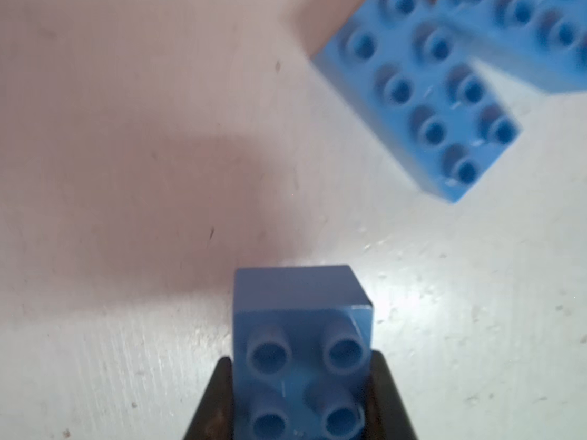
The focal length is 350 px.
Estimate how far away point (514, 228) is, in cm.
13.9
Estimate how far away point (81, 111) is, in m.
0.114
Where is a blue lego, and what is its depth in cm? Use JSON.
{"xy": [302, 310], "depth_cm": 7.9}
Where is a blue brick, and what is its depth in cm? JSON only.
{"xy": [394, 59], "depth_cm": 10.5}
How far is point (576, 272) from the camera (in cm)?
14.6
